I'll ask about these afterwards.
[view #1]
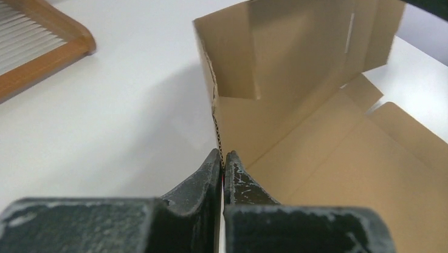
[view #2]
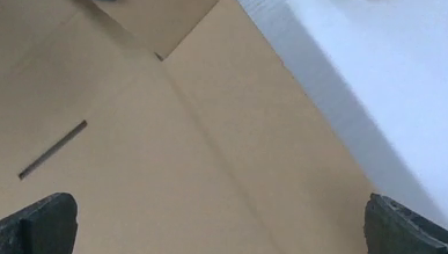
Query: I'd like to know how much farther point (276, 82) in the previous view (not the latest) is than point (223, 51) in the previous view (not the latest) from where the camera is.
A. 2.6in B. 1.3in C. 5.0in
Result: A.
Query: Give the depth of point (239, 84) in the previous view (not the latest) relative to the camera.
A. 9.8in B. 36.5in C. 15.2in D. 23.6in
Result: A.
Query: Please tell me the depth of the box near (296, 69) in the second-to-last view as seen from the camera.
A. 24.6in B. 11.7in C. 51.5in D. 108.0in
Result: B.
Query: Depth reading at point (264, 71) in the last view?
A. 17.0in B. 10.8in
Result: B.
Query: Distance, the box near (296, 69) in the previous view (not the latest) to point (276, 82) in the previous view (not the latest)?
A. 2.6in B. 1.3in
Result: B.
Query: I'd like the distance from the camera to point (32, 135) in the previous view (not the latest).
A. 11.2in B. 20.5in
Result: A.
